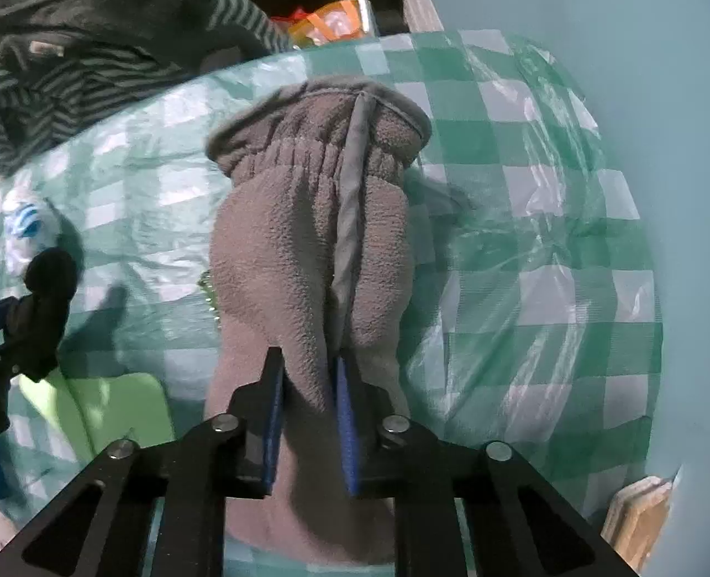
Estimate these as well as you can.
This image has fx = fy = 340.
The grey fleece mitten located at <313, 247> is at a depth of one hundred fifteen millimetres.
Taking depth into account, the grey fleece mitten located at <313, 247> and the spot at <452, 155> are one hundred three millimetres apart.
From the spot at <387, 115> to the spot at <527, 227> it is ninety-five millimetres.
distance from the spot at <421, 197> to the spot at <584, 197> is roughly ninety-eight millimetres
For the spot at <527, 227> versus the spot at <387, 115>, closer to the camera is the spot at <387, 115>.
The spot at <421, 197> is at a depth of one hundred sixty-seven millimetres.
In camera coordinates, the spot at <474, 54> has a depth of one hundred seventy-four millimetres.
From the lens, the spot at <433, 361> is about one hundred fifty-seven millimetres away.
